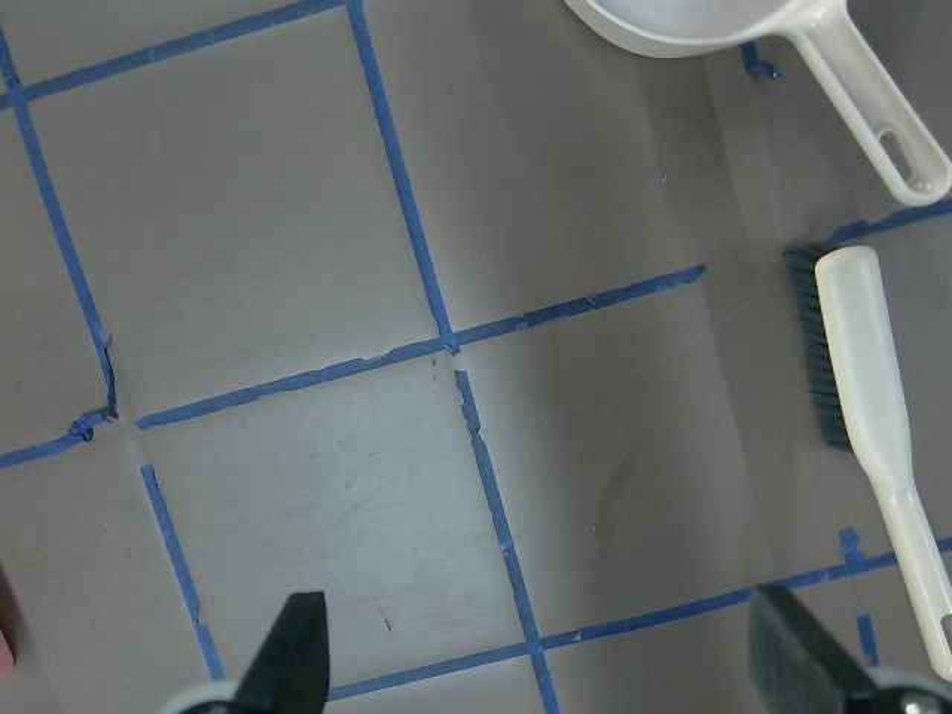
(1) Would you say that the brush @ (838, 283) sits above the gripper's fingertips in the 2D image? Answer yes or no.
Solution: yes
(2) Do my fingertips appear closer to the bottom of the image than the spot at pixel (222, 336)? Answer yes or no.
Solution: yes
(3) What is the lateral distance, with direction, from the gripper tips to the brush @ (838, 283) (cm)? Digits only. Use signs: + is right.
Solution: 20.3
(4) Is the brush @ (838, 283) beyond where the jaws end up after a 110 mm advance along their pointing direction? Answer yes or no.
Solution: yes
